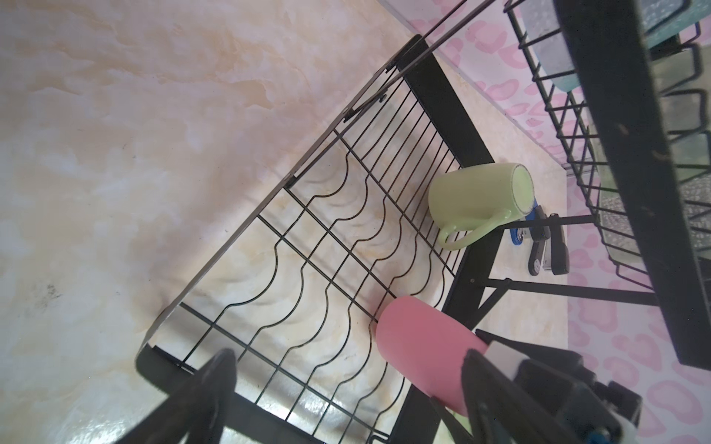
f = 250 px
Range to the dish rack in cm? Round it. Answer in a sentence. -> It's roughly 30 centimeters from the lens.
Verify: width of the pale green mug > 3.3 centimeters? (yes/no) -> yes
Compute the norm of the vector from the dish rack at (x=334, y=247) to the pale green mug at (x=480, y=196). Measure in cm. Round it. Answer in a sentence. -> My estimate is 19 centimeters.
